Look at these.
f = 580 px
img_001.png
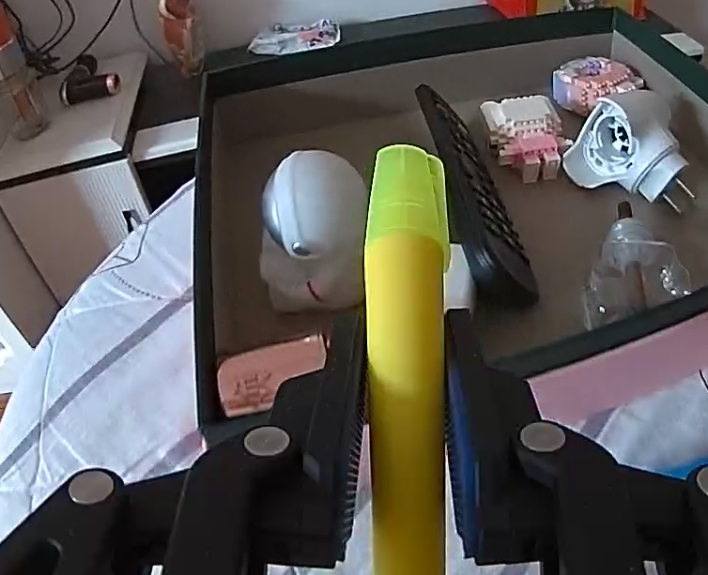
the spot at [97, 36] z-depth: 111 cm
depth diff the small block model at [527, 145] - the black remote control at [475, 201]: 5 cm
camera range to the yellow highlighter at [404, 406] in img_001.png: 10 cm
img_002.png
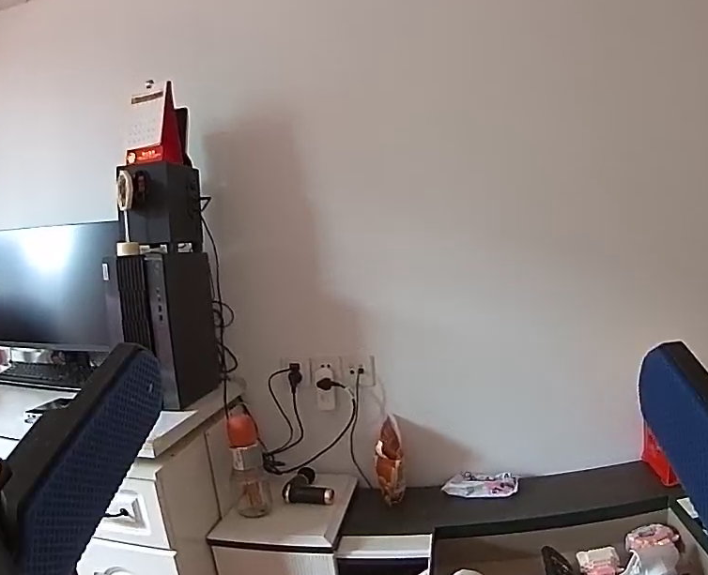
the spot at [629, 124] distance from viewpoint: 142 cm
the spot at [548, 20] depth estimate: 144 cm
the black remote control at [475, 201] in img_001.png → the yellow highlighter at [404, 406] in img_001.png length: 17 cm
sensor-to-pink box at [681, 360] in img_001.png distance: 20 cm
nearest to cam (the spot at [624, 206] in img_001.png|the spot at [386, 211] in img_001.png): the spot at [386, 211] in img_001.png
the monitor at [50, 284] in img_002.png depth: 153 cm
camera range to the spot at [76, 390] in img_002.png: 143 cm
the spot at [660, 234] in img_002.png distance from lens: 143 cm
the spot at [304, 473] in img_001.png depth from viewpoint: 8 cm
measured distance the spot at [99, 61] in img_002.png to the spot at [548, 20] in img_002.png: 142 cm
